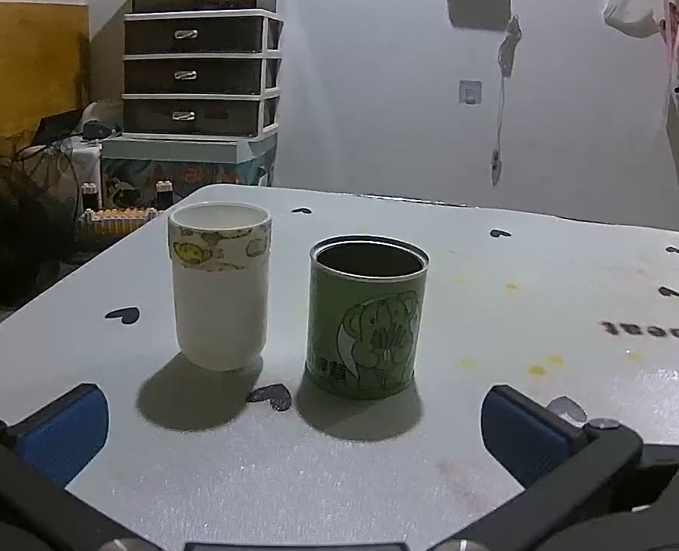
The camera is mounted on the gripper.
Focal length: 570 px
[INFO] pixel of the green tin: (x=366, y=317)
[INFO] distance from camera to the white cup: 13.0 inches
